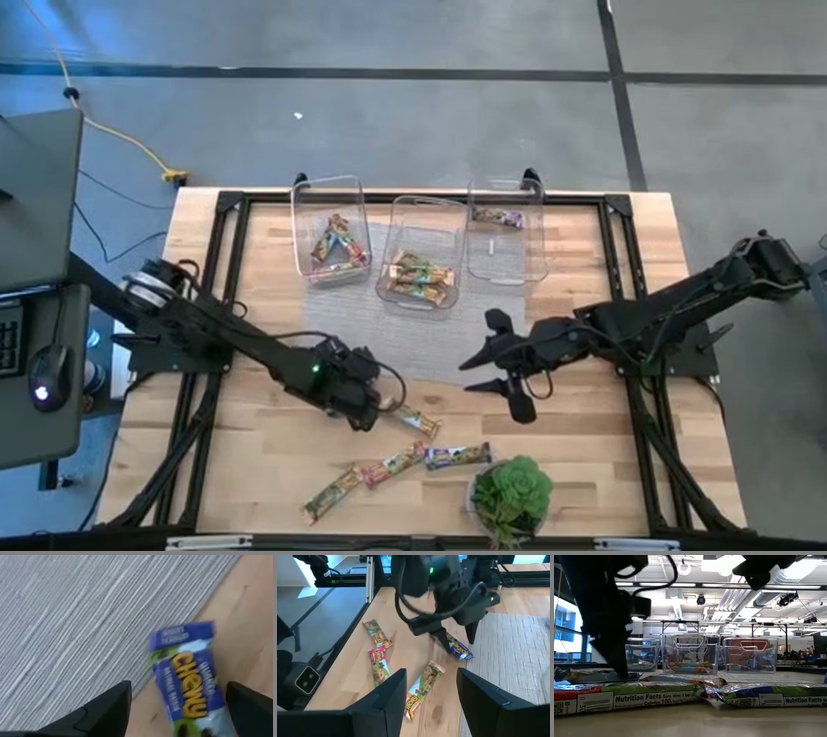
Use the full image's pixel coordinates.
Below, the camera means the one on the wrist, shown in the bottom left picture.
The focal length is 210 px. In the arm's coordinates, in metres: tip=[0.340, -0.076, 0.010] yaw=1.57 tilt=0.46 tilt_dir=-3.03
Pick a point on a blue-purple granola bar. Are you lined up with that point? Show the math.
Blue-purple granola bar: pixel (185, 689)
Going straight down, the gripper lands at: (182, 692)
Offset right in the image ~ 0.000 m
Offset up in the image ~ 0.002 m
Image right, in the arm's axes = (cos(yaw), sin(yaw)) = (cos(1.57), sin(1.57)) = (0.001, 1.000)
Image up, in the arm's axes = (-sin(yaw), cos(yaw)) = (-1.000, 0.001)
Move = offset right * image right + offset up * image up = 0.000 * (0.001, 1.000) + 0.002 * (-1.000, 0.001) = (-0.002, 0.000) m
Target = tip + move = (0.340, -0.076) + (-0.002, 0.000) = (0.338, -0.076) m
Length of the move = sqrt((-0.002)**2 + 0.000**2) = 0.002 m
Lined up (within 0.02 m)? 0.002 < 0.02, so yes
